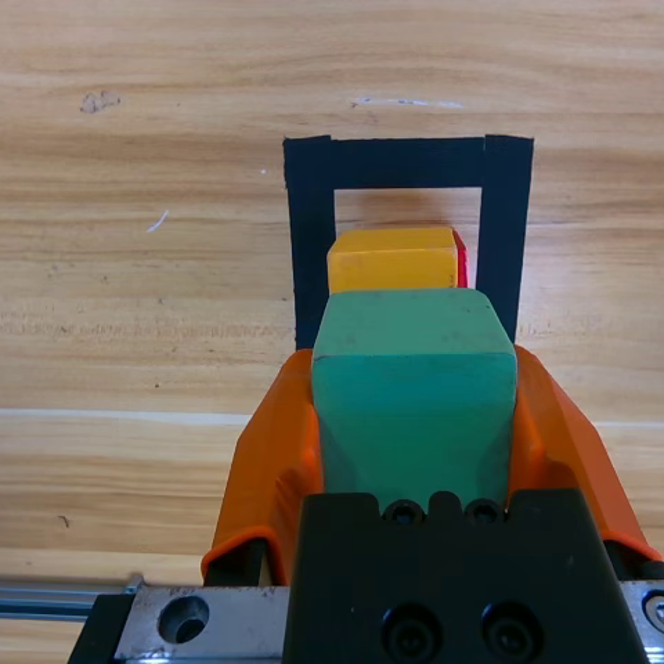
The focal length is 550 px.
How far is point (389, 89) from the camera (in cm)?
21.7
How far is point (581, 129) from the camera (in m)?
0.22
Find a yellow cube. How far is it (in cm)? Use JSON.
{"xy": [392, 259], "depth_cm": 16.2}
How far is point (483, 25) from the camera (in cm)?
20.8
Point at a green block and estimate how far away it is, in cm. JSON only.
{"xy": [412, 365], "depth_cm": 11.4}
